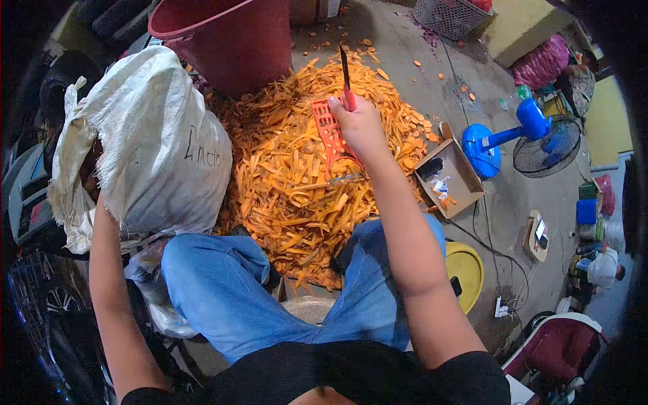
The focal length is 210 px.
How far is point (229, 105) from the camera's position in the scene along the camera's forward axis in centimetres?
73.9

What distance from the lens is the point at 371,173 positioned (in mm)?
262

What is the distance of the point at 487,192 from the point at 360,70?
0.870 meters

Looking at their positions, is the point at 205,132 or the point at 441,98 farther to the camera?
the point at 441,98

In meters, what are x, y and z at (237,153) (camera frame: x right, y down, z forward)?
(-0.328, -0.207, 0.742)

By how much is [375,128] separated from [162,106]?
385 millimetres

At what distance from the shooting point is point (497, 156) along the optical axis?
0.806m

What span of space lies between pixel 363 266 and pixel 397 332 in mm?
156

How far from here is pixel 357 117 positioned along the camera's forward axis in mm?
236

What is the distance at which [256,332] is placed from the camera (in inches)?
13.04

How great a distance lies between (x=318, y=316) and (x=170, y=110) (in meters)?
0.589

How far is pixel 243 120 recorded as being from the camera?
0.742m

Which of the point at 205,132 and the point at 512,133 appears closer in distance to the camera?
the point at 205,132

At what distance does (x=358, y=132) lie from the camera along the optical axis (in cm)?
23.7

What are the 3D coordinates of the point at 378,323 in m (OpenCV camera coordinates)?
(0.103, 0.212, 0.326)

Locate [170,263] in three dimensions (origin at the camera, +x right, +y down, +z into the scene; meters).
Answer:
(-0.298, 0.112, 0.318)

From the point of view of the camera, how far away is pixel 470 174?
703 millimetres

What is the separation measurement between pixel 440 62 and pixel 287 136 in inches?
40.89

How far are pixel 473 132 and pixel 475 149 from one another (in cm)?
10.0

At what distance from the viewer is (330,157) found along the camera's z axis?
0.903 ft
